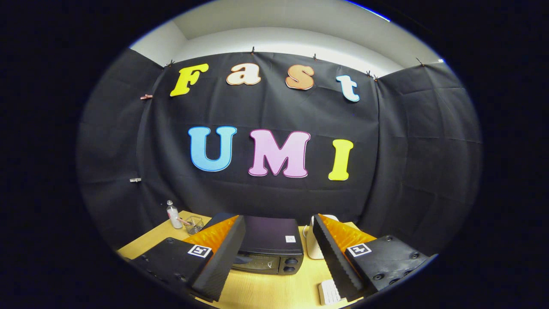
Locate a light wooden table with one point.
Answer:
(266,287)

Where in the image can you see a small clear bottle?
[173, 214]

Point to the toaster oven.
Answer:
(270,244)

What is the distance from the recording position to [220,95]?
0.81 m

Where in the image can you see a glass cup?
(194, 224)

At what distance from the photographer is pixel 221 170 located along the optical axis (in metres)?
0.85

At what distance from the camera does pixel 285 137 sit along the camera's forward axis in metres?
0.86

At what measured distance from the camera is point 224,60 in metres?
0.79

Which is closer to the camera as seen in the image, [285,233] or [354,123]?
[285,233]

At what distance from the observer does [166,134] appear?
0.79 m

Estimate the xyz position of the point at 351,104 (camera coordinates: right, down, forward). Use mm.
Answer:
(554, -490, 887)

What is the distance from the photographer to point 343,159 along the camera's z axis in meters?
0.89

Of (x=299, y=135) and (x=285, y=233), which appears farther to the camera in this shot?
(x=299, y=135)

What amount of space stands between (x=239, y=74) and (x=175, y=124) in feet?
2.04

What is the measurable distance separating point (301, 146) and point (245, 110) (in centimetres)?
44.7

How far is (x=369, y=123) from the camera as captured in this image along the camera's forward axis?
905 mm

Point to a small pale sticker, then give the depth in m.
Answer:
(290, 238), 0.371 m

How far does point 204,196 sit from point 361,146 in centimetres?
118.8

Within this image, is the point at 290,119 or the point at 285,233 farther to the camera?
the point at 290,119

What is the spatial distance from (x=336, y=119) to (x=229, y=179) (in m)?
0.85

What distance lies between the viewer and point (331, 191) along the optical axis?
893 mm

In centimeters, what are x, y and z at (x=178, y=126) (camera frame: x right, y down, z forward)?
(-72.8, -27.8, 80.3)
